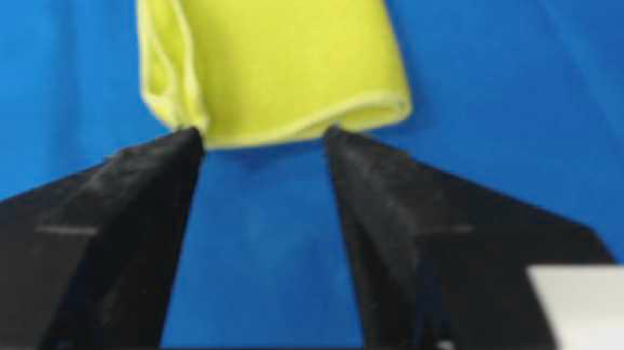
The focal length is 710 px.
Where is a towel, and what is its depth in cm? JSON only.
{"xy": [268, 46], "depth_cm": 40.2}
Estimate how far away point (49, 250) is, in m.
0.082
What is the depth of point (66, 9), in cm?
45.6
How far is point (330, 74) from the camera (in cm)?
38.3
